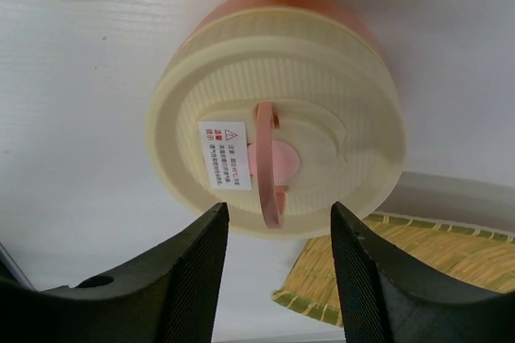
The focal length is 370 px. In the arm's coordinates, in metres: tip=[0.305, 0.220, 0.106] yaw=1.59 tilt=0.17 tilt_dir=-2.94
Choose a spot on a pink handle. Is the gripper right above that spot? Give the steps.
Pink handle: pixel (272, 197)
Where the gripper would land: (276, 209)
Error right in the image ≈ -0.002 m
Error up in the image ≈ 0.008 m
Image right, in the arm's axes = (cos(yaw), sin(yaw)) = (cos(1.59), sin(1.59)) = (-0.019, 1.000)
Image up, in the arm's axes = (-sin(yaw), cos(yaw)) = (-1.000, -0.019)
Move = error right · image right + error up · image up = -0.002 · (-0.019, 1.000) + 0.008 · (-1.000, -0.019) = (-0.008, -0.002) m
New position = tip + move = (0.305, 0.220) + (-0.008, -0.002) = (0.297, 0.218) m
Distance to move = √((-0.008)² + (-0.002)²) = 0.008 m
Lined up (within 0.02 m)? 0.008 < 0.02, so yes
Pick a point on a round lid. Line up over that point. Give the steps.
Round lid: pixel (274, 118)
Where the gripper would land: (276, 209)
Error right in the image ≈ -0.003 m
Error up in the image ≈ 0.024 m
Image right, in the arm's axes = (cos(yaw), sin(yaw)) = (cos(1.59), sin(1.59)) = (-0.019, 1.000)
Image up, in the arm's axes = (-sin(yaw), cos(yaw)) = (-1.000, -0.019)
Move = error right · image right + error up · image up = -0.003 · (-0.019, 1.000) + 0.024 · (-1.000, -0.019) = (-0.024, -0.003) m
New position = tip + move = (0.305, 0.220) + (-0.024, -0.003) = (0.281, 0.217) m
Distance to move = √((-0.024)² + (-0.003)²) = 0.024 m
Lined up before the move (within 0.02 m)? 0.024 ≥ 0.02, so no
